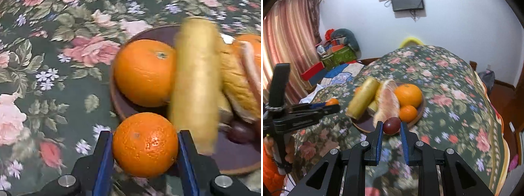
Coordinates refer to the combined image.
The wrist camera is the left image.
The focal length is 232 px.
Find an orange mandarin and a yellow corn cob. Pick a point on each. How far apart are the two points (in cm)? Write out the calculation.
Orange mandarin: at (145, 144), depth: about 10.2 cm
Yellow corn cob: at (195, 92), depth: about 15.1 cm
Offset in the image plane: about 3.9 cm
Depth offset = 15.1 - 10.2 = 4.9 cm
Distance = sqrt(offset in the image plane^2 + depth offset^2) = sqrt(3.9^2 + 4.9^2) = 6.3 cm
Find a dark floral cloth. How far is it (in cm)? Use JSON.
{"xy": [26, 77], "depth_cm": 19.4}
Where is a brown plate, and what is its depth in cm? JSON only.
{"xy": [240, 162], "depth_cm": 16.7}
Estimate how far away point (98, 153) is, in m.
0.10
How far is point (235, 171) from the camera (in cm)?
15.6
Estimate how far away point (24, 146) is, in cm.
15.3
